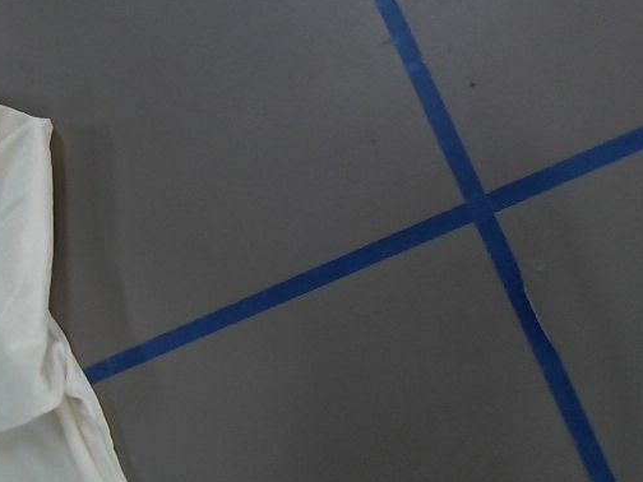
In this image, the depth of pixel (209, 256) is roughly 31 cm.
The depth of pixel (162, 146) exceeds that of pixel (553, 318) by 4 cm.
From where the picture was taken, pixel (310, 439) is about 30 cm away.
